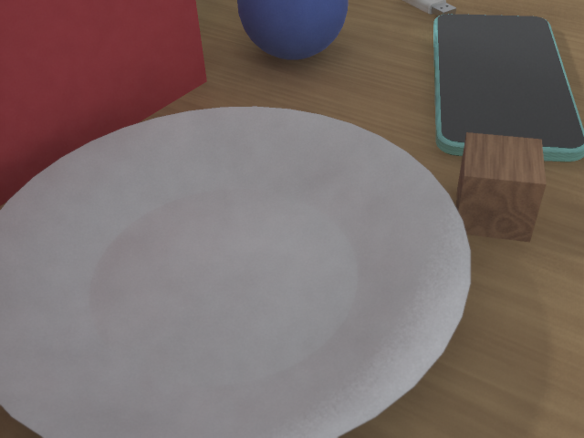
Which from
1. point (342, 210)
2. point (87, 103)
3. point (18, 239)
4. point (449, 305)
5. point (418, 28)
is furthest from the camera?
point (418, 28)

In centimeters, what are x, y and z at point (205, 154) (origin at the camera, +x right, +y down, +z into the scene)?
(-4.2, -3.1, 32.0)

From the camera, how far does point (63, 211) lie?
0.288 metres

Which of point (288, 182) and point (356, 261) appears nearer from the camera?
point (356, 261)

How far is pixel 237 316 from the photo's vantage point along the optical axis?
25.3 cm

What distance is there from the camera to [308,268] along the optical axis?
271 millimetres

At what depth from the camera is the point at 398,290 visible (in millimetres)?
251

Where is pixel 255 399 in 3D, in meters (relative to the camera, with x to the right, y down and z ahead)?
(-0.012, 0.060, 0.220)

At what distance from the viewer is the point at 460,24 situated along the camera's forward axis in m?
0.424

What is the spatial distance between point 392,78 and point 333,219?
0.136 meters

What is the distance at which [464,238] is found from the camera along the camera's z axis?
0.829ft

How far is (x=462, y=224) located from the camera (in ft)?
0.850

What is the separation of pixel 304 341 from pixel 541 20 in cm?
29.5

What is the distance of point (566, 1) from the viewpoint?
463 mm

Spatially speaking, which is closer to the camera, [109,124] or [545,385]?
[545,385]

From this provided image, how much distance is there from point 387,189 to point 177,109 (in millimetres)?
146
